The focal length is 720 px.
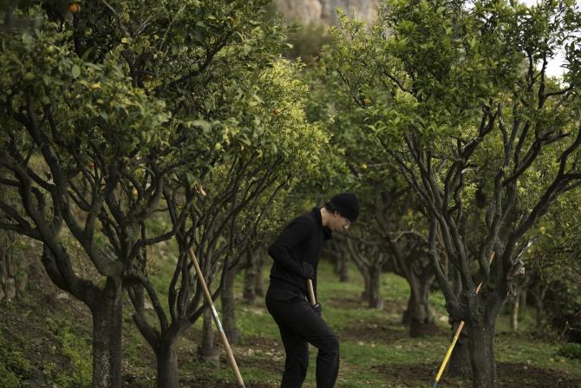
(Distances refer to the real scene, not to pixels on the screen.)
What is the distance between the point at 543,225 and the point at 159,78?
9.91 metres

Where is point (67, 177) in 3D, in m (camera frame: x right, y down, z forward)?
(-2.57, -0.19, 8.36)

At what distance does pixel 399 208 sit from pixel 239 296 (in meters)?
7.76

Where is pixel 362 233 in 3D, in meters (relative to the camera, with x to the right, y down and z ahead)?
(2.53, 1.36, 24.90)

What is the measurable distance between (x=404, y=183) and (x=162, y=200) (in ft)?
42.9

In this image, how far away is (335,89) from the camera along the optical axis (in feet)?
59.7

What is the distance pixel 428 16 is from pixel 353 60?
2222 mm

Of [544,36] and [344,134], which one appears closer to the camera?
[544,36]

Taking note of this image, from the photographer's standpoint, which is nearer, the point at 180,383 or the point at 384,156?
the point at 180,383

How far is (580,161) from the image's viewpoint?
1044cm

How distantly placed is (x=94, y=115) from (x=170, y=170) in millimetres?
1168

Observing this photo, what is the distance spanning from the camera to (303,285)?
339 inches

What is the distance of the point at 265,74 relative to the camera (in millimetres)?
10317

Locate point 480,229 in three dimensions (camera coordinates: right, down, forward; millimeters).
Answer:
(4628, 864, 17243)

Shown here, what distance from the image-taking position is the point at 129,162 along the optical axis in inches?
289

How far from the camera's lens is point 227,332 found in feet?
53.0

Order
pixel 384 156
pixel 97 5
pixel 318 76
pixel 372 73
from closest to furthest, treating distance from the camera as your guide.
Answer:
1. pixel 97 5
2. pixel 372 73
3. pixel 384 156
4. pixel 318 76

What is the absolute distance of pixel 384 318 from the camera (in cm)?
2431

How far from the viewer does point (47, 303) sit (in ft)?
39.5

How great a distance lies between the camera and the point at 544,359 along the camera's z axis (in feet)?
55.4

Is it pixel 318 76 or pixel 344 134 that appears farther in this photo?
pixel 318 76

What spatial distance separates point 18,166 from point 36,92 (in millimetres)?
963

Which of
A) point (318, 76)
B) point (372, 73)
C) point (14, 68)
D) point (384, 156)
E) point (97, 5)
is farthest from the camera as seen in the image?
point (318, 76)
